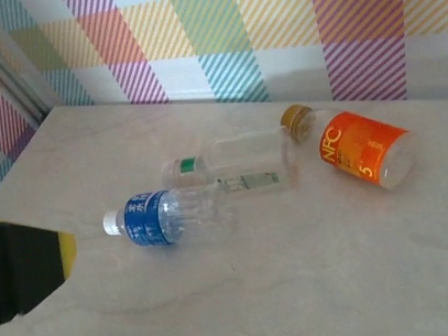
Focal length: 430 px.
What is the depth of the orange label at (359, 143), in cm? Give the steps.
Real size ~ 5.5 cm
Endpoints: (348, 171), (370, 119)
Size in the image = sqrt((370 - 348)**2 + (171 - 119)**2) = 56 px
Distance = focal length * real size / size in the image = 430 * 5.5 / 56 = 42.2 cm
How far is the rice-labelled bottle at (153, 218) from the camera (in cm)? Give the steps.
Real size ~ 16.1 cm
Endpoints: (103, 223), (232, 212)
Size in the image = sqrt((232 - 103)**2 + (223 - 212)**2) = 129 px
Distance = focal length * real size / size in the image = 430 * 16.1 / 129 = 53.7 cm
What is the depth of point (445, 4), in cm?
40.7
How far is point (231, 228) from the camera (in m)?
0.511
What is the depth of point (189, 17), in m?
0.547
